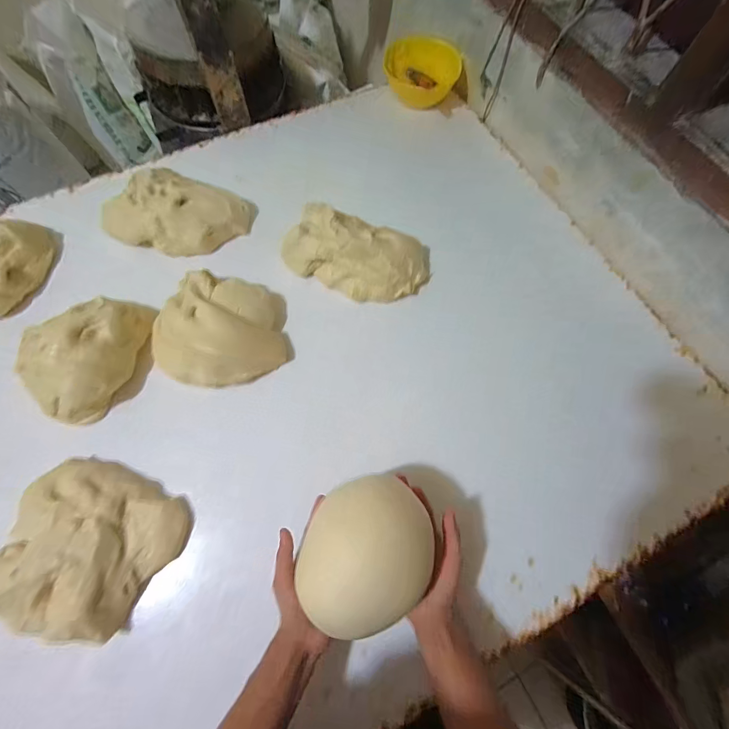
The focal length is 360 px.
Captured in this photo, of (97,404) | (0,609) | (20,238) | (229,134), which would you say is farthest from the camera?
(229,134)

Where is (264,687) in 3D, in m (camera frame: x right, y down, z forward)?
(-0.097, 0.313, 0.346)

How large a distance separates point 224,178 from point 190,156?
0.10 m

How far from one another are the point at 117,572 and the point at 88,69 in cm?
150.1

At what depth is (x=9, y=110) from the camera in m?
1.02

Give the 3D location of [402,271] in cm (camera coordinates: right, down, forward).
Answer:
(6.2, -15.1, 58.1)

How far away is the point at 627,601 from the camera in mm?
545

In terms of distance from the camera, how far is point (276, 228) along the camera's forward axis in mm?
663

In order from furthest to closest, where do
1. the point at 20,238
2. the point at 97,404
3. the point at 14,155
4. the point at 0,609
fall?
the point at 14,155
the point at 20,238
the point at 97,404
the point at 0,609

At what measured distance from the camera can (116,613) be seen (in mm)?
426

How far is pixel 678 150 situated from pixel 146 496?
2.809 ft

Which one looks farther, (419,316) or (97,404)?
(419,316)

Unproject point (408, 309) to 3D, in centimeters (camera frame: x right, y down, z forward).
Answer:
(9.7, -12.2, 78.3)

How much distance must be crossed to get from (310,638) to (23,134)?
153.1cm

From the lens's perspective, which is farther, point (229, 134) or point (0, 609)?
point (229, 134)

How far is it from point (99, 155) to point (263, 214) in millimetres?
1380

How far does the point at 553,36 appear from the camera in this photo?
22.17 inches

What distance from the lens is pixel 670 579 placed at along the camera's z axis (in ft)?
1.73

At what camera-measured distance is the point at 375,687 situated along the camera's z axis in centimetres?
43.2

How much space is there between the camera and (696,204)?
488 millimetres

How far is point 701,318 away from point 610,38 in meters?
0.43

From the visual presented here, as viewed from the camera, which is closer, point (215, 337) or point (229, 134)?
point (215, 337)

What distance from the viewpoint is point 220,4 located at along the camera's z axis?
58.3cm
